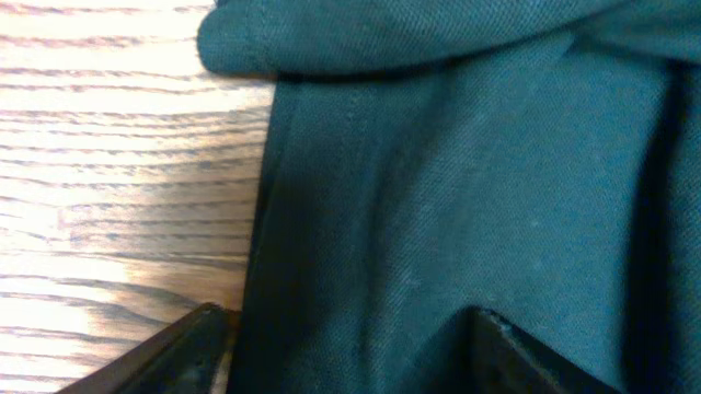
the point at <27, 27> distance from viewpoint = 97 millimetres
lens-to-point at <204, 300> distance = 98 millimetres
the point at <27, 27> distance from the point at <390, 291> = 120 millimetres
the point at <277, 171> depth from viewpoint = 95 millimetres
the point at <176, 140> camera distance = 98 millimetres
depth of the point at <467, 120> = 81 millimetres
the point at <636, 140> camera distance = 93 millimetres
